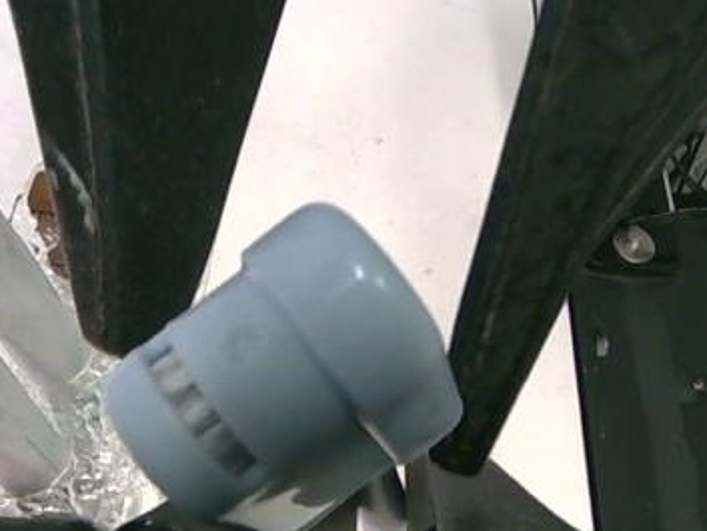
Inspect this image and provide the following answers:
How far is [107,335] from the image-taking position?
8.9 centimetres

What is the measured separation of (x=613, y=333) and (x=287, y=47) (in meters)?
0.309

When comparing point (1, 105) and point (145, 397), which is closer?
point (145, 397)

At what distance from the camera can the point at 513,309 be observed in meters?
0.071

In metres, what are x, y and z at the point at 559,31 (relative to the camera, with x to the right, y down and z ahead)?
(0.015, -0.017, 0.057)

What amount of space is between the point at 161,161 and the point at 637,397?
449 millimetres

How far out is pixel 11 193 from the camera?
494 mm

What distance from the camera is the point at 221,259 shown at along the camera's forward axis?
490 millimetres

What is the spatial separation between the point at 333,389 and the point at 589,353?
0.466 m

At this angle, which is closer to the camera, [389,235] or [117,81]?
[117,81]

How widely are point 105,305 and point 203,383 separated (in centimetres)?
3.9

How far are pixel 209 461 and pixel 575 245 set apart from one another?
3.5 centimetres

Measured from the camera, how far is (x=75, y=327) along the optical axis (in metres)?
0.364

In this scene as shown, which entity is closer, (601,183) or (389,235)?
(601,183)

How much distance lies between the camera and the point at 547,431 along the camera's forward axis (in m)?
0.459

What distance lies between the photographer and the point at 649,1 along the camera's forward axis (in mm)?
54

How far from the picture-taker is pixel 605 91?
0.059m

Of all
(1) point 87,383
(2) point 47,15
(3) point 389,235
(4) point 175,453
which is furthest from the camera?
(3) point 389,235

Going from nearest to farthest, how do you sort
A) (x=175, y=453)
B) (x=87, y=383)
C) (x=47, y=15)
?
(x=175, y=453) < (x=47, y=15) < (x=87, y=383)

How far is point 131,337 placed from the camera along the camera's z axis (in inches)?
3.58

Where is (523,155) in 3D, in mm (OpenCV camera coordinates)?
(14, -9, 63)

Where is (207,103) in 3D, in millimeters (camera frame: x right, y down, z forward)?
(-17, -18, 92)
